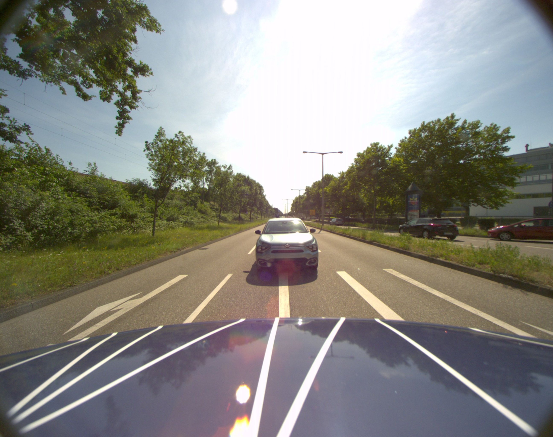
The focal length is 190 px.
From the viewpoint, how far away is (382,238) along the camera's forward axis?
10.5 m

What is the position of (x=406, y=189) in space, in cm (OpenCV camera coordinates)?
(1772, -421, 2660)

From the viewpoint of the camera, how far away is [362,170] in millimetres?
30398

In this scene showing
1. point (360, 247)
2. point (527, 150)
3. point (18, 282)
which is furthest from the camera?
point (527, 150)

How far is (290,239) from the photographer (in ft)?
18.5

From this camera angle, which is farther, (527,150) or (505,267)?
(527,150)

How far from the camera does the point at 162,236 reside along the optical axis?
15248 millimetres

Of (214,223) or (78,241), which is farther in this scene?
(214,223)

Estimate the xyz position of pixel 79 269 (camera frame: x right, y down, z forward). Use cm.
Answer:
(-622, 153, 611)

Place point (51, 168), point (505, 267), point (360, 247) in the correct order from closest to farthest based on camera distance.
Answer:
point (505, 267) → point (360, 247) → point (51, 168)

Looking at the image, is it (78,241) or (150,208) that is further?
(150,208)

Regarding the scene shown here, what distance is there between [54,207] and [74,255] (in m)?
6.54

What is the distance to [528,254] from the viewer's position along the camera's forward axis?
27.1ft

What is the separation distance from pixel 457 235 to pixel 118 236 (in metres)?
20.5

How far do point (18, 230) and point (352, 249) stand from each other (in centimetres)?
1492

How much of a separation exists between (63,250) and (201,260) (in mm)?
6927

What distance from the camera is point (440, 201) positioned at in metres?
26.0

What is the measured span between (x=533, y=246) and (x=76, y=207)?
26.9 metres

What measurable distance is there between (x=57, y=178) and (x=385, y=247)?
2125cm

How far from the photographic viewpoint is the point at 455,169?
23.7 meters

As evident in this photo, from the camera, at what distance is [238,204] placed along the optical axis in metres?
26.3

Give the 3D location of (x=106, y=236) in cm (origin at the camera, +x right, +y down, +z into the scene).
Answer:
(-1109, 104, 1260)

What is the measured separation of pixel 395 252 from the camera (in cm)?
769
